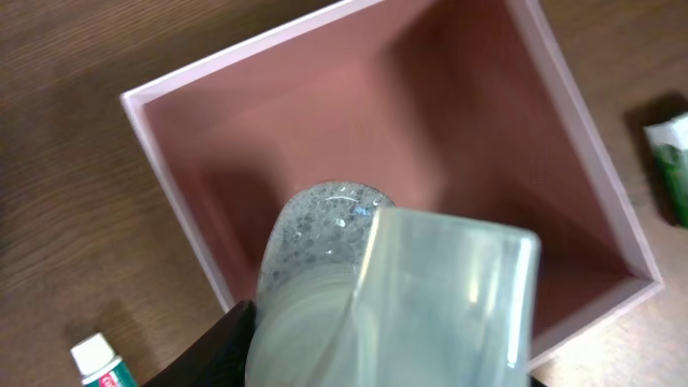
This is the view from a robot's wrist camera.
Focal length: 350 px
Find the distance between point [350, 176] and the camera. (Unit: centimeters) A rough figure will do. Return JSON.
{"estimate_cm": 25}
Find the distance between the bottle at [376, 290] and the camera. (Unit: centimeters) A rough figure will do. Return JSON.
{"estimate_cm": 8}
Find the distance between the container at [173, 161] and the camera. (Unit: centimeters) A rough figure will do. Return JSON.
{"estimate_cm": 16}
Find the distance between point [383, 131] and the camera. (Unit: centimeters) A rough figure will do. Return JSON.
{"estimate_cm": 25}
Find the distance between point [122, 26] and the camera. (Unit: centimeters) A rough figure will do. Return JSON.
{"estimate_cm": 24}
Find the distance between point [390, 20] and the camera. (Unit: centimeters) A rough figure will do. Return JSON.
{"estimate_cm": 21}
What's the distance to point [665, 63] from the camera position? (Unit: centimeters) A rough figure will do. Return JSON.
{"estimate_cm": 28}
